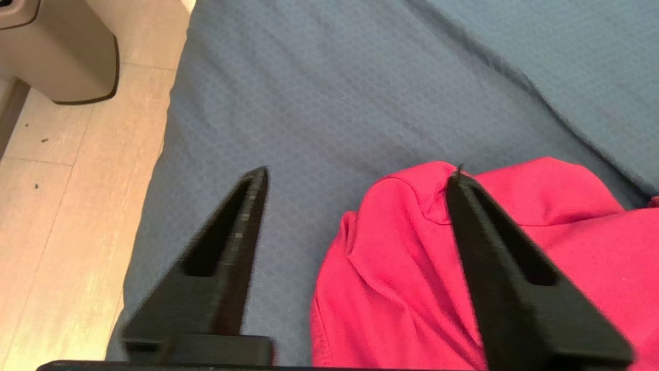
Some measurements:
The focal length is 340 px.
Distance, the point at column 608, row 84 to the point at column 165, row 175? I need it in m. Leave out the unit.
0.375

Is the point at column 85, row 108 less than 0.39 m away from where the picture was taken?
No

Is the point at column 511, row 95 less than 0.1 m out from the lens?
No

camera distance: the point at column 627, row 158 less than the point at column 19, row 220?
Yes

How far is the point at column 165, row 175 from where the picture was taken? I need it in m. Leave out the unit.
0.255

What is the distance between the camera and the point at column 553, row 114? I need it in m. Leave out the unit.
0.276

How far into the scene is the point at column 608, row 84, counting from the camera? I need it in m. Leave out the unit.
0.286

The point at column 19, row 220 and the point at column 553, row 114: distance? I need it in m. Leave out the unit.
1.087

